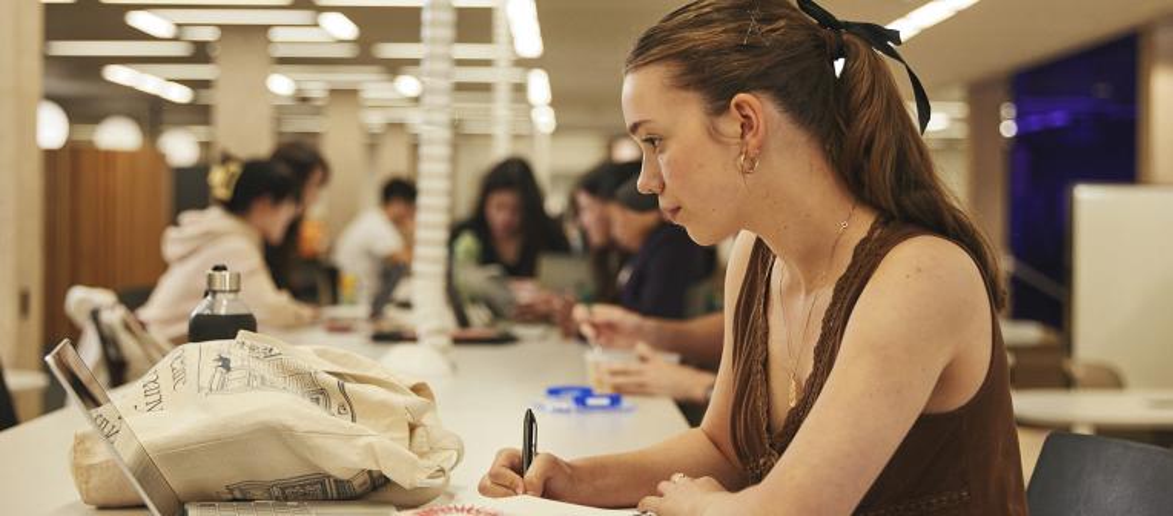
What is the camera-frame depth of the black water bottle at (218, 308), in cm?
189.4
